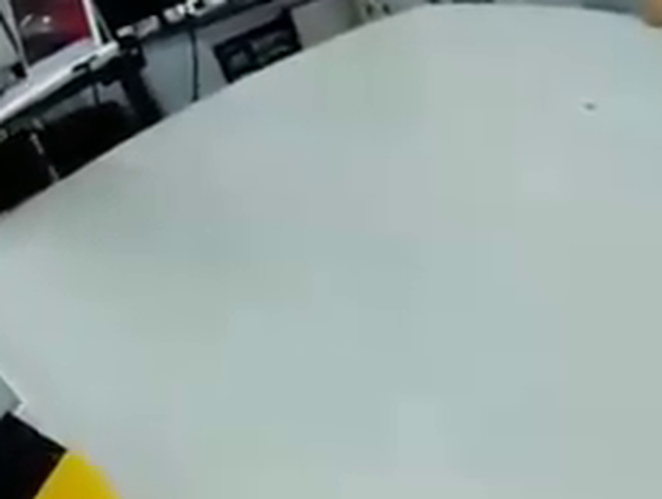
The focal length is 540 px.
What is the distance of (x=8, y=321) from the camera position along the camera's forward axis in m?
0.315

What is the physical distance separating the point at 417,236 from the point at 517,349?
98 mm

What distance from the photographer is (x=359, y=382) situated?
0.203 meters

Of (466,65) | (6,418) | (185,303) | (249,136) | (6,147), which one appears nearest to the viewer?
(6,418)

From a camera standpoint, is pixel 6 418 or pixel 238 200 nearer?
pixel 6 418

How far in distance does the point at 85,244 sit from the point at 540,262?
1.052ft

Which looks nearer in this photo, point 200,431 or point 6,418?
point 6,418

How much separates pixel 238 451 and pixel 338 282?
0.344 feet

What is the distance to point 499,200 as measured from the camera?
0.303 m

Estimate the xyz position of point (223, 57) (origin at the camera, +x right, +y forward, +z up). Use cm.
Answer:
(-37.6, 205.6, 78.0)

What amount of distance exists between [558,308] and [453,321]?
0.048 metres

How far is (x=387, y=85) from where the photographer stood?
551 mm

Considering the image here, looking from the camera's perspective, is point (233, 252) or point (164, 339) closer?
point (164, 339)

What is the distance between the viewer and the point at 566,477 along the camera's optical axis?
0.151m

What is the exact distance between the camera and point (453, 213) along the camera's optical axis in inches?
11.78

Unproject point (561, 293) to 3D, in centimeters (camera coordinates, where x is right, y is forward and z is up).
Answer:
(10.3, 22.6, -1.3)

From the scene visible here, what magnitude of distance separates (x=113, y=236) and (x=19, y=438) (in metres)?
0.280

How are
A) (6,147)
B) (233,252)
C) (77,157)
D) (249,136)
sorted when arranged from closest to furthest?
(233,252), (249,136), (77,157), (6,147)

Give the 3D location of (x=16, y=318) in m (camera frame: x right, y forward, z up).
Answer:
(-0.208, 0.315, -0.040)

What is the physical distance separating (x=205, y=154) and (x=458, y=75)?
27.4cm

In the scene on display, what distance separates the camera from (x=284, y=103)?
0.577m

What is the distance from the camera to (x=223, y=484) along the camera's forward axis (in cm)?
17.1

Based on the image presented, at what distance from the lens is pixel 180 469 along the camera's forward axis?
0.591 feet
